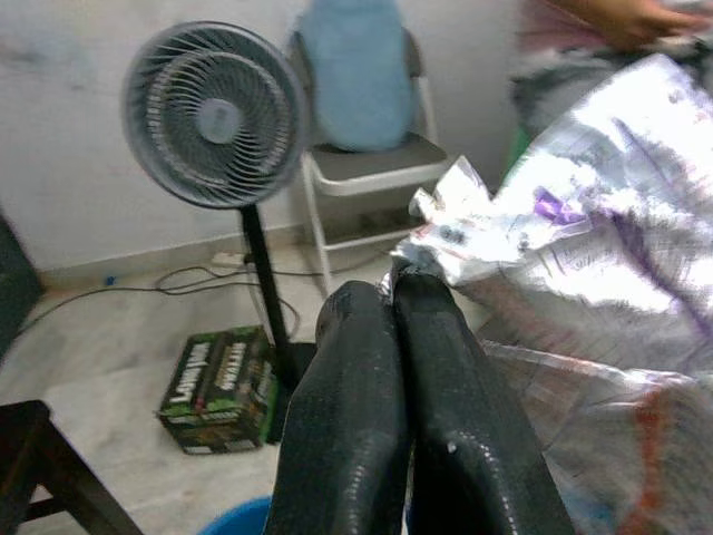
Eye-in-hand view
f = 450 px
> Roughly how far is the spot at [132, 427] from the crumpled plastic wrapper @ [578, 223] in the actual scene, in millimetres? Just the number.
1146
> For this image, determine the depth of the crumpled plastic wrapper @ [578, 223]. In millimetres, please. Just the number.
94
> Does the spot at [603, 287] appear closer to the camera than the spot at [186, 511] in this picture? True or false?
true
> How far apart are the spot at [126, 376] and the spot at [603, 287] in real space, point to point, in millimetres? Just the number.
1261
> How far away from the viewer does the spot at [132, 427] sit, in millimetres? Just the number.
1026
